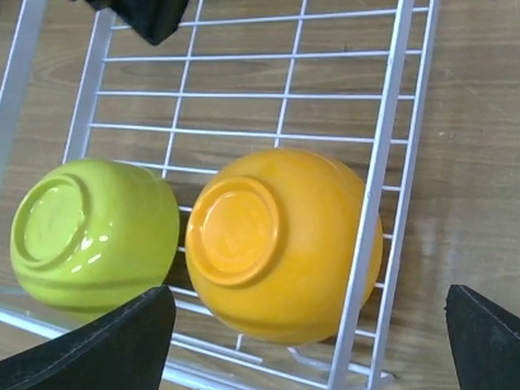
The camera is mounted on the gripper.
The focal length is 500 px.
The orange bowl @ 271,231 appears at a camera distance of 22.8 cm.
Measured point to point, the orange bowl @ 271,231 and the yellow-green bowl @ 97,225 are 11.7 cm apart.
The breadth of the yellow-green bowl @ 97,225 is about 9.9 cm.
